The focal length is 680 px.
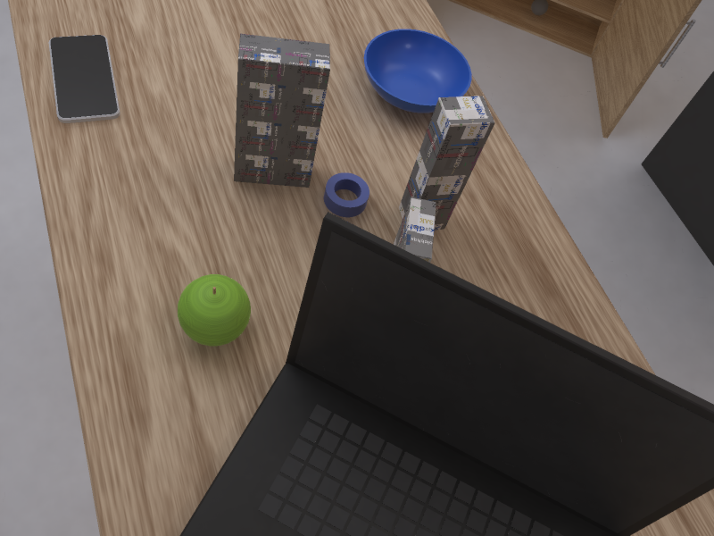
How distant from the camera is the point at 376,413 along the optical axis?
0.660 m

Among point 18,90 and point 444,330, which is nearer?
point 444,330

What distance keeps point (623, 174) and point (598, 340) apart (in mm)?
1402

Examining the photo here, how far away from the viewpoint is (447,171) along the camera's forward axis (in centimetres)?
71.6

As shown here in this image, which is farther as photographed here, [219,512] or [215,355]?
[215,355]

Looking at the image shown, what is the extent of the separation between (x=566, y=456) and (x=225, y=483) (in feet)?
0.971

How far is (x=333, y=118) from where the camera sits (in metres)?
0.880

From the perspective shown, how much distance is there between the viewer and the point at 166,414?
0.636 meters

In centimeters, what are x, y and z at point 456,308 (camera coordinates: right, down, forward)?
(7.4, 3.0, 50.9)

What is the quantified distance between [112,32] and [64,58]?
82mm

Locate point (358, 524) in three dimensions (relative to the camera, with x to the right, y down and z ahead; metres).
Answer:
(0.001, 0.226, 0.600)

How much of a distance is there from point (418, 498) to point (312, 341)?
0.563 feet

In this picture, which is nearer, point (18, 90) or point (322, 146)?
point (322, 146)

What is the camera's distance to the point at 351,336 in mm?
593

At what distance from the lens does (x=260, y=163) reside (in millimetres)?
770

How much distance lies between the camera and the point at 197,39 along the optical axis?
3.002 ft

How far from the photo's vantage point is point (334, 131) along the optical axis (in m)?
0.867
